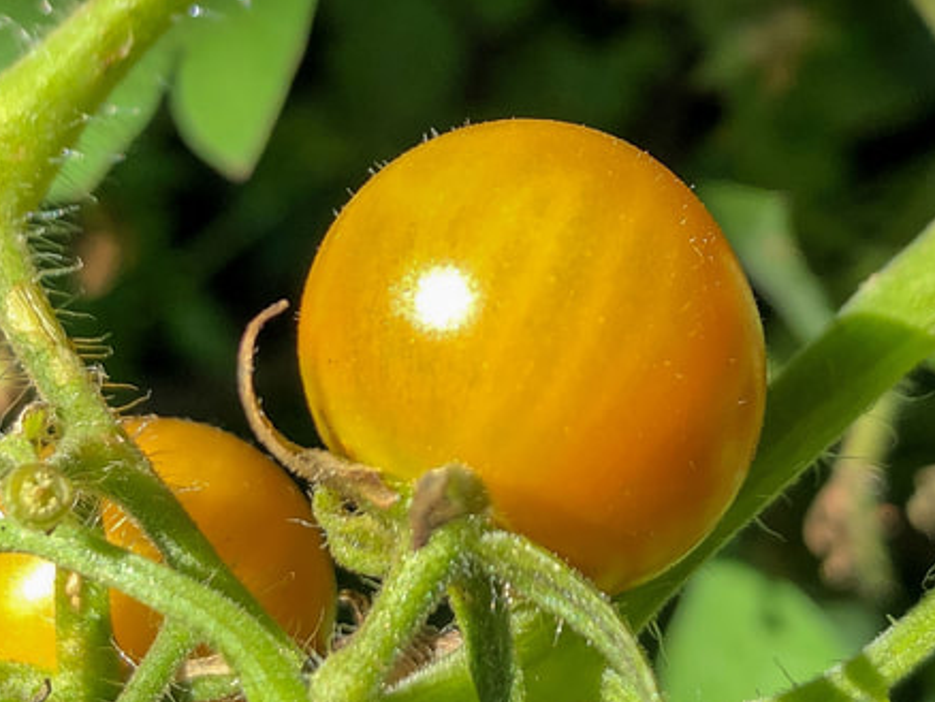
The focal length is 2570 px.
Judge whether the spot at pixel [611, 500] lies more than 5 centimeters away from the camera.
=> yes
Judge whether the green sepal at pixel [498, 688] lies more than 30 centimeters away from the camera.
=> no
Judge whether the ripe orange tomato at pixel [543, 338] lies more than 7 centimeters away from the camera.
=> yes
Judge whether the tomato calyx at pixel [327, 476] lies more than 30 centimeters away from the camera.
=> no
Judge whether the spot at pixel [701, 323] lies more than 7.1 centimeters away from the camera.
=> yes
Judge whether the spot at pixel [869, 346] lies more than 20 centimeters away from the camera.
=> no
